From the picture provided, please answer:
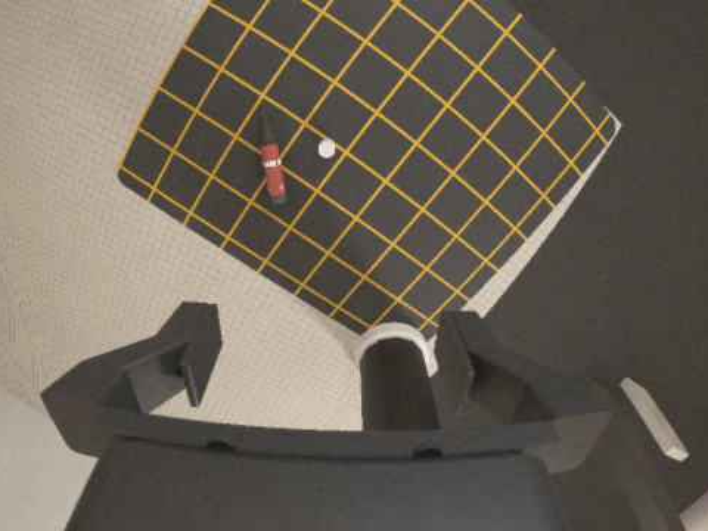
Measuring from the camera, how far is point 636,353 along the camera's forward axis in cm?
139.0

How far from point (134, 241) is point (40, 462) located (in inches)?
19.12

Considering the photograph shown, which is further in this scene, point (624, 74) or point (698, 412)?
point (698, 412)

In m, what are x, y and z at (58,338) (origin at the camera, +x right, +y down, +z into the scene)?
(-0.438, 0.110, 0.476)

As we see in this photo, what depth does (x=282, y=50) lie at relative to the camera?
329 millimetres

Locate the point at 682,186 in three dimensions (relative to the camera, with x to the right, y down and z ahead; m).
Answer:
(1.158, -0.272, 1.064)

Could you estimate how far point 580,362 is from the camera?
54.59 inches

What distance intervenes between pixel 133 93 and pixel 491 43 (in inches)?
14.06

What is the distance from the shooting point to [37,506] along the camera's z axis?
426 mm

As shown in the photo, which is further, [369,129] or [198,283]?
[198,283]

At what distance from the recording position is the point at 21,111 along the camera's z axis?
329 millimetres

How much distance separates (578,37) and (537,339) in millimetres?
999

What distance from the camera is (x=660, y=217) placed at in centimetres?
111.6

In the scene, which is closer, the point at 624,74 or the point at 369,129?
the point at 369,129

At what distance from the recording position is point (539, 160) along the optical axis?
0.381m

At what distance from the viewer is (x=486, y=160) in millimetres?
381

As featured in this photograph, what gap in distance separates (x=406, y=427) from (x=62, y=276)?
0.457 m
